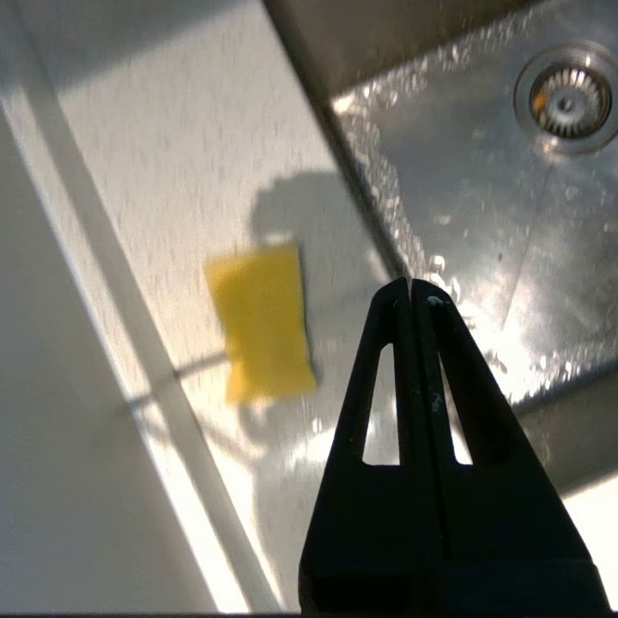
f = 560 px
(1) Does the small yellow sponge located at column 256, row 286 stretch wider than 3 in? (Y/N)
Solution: N
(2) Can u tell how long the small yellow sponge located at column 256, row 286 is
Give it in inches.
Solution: 3.7 in
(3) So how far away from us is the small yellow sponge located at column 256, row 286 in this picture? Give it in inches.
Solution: 14.0 in
